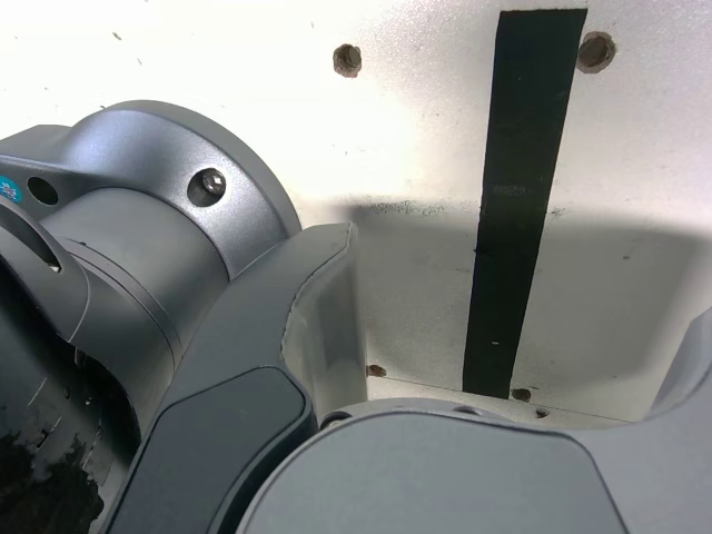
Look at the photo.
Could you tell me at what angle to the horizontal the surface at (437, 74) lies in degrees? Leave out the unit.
0
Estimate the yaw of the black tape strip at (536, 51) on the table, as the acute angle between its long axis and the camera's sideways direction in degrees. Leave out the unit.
85
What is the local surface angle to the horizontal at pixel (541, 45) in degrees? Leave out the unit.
0
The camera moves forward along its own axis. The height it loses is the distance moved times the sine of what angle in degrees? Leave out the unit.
49
